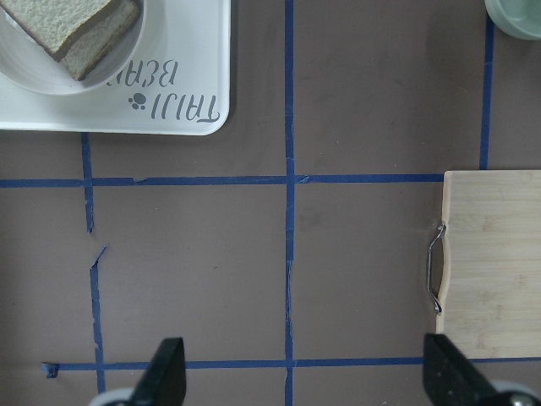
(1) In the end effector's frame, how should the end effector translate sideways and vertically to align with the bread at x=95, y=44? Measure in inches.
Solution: Shift 8.2 inches to the left and 8.2 inches up.
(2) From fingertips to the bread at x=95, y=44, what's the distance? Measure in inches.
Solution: The bread at x=95, y=44 is 16.2 inches away.
